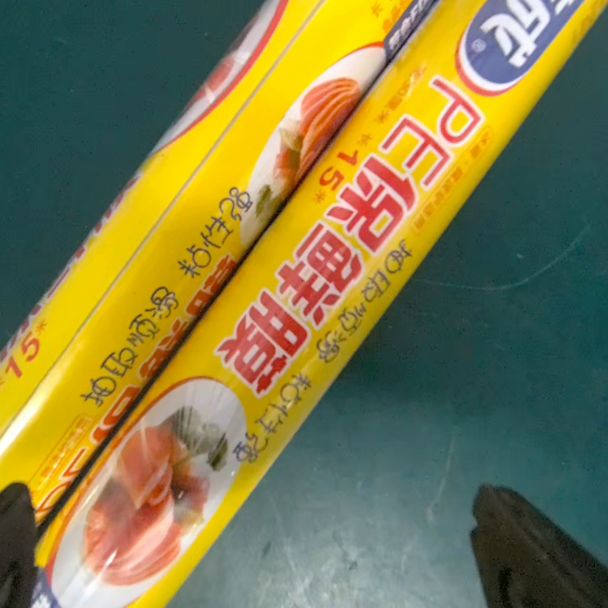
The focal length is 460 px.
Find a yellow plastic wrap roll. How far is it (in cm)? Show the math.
Pixel: (193, 450)
Edge pixels: (266, 232), (379, 316)
Size in pixels = sqrt((379 - 266)^2 + (316 - 232)^2) = 141 px
Actual size ≈ 3.7 cm
Distance = focal length * actual size / size in pixels = 460 * 3.7 / 141 = 12.1 cm
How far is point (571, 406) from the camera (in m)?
0.146
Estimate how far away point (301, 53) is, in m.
0.122
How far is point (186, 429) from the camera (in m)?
0.117
